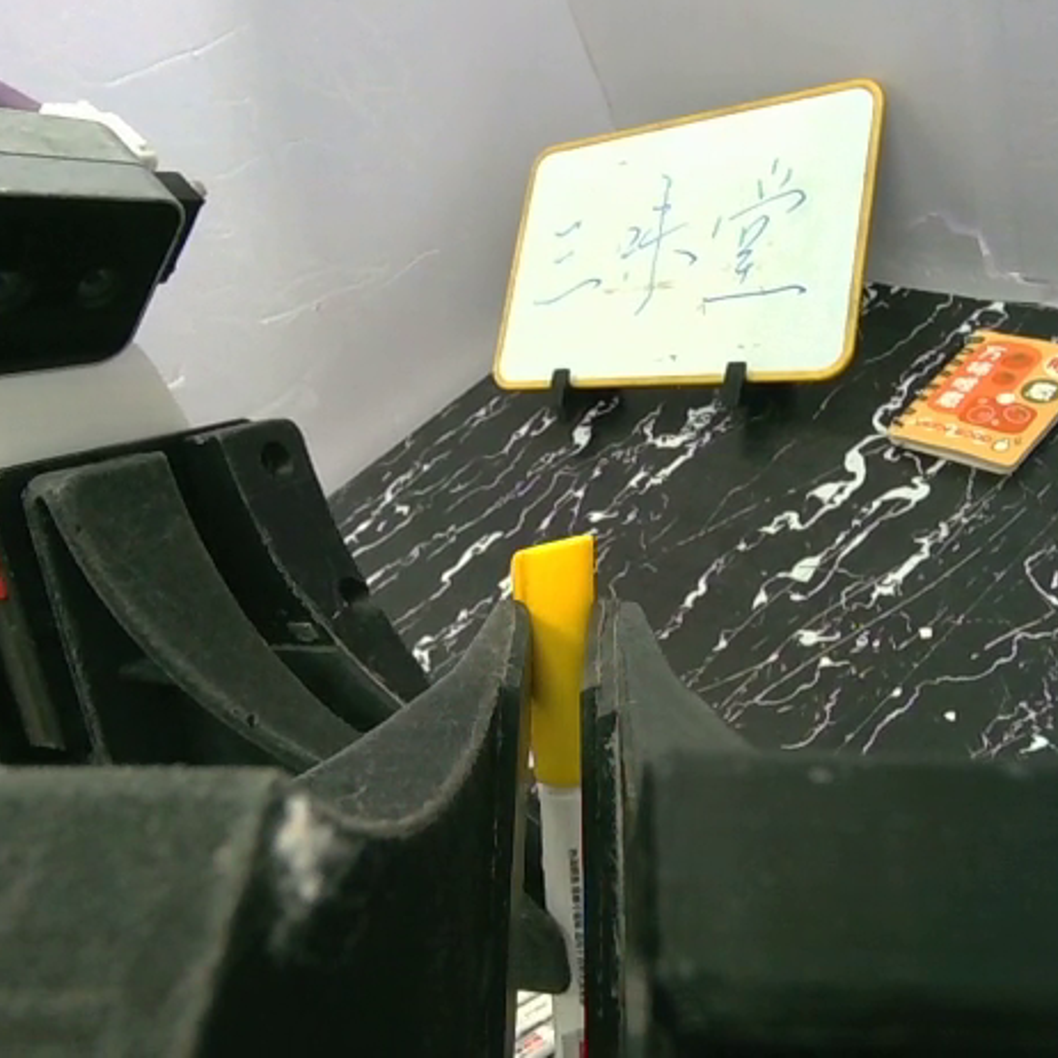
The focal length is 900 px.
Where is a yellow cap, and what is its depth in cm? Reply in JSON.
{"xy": [553, 575], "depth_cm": 14.3}
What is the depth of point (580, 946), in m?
0.15
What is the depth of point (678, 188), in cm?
66.6
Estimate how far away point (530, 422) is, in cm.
71.9
